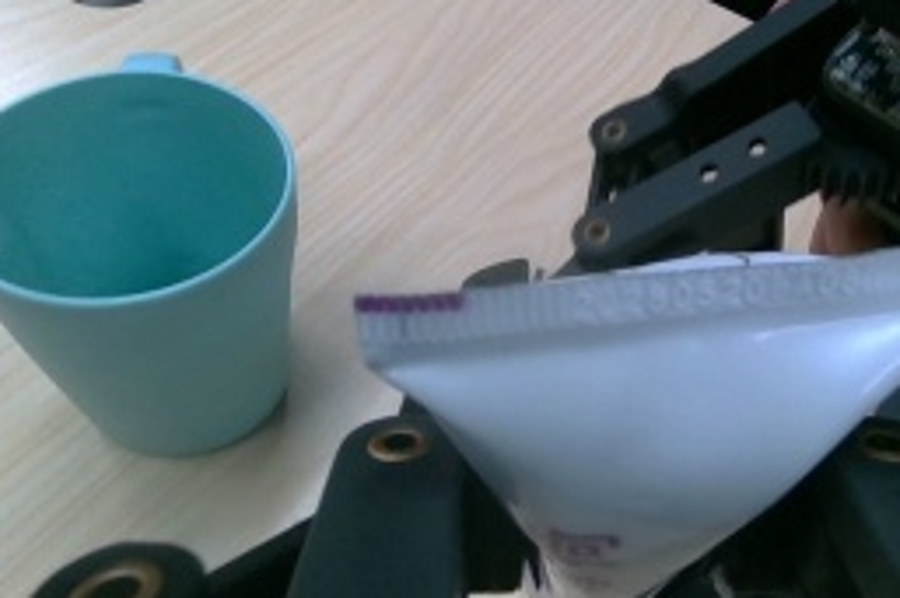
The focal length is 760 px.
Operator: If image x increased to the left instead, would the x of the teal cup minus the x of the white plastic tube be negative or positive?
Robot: positive
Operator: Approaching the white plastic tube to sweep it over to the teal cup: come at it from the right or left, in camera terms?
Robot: right
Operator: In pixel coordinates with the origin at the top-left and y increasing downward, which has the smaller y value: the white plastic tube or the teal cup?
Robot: the teal cup
